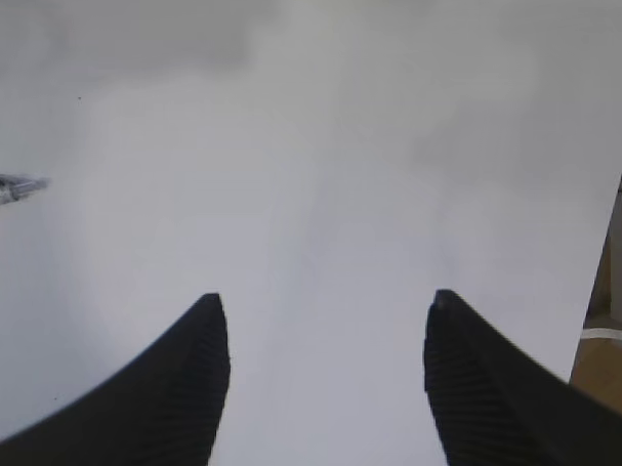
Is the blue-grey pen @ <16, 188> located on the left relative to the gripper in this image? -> Yep
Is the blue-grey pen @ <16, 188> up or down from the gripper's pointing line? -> Down
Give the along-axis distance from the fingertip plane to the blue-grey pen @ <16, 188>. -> 15.7 centimetres
